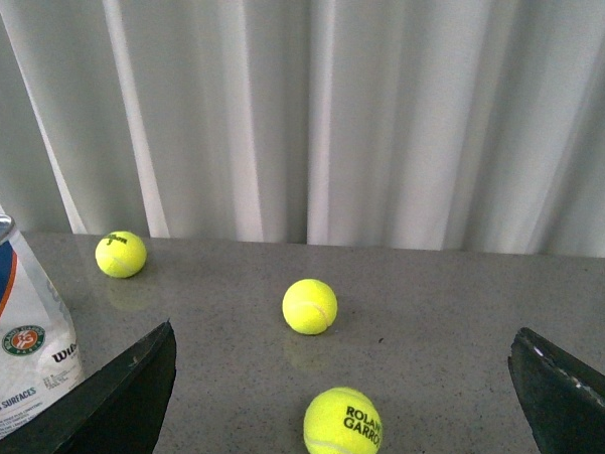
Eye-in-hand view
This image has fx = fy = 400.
### How far ahead along the tool axis is the tennis can from the TCP?
around 4.8 inches

### What's the sideways correction so the jaws line up with the tennis can?
left: 7.8 inches

